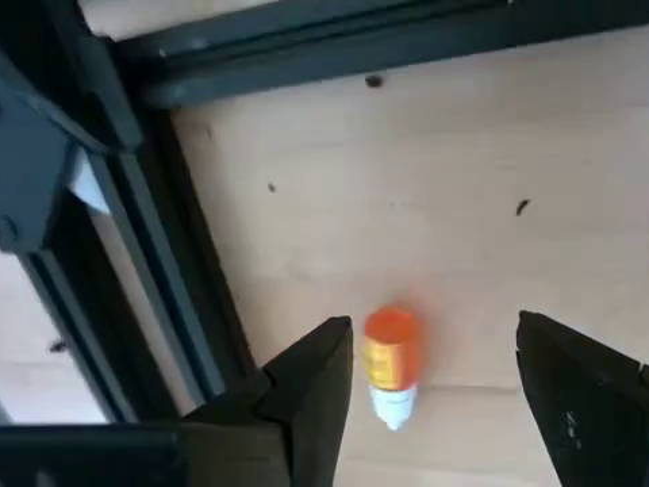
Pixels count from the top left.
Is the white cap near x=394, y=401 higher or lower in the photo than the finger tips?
Lower

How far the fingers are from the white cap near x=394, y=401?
57 millimeters

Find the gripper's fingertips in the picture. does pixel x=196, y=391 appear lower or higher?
Lower

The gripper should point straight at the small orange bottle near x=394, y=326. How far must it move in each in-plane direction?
Left by 9 millimeters, down by 20 millimeters

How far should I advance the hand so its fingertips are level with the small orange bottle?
33 millimeters

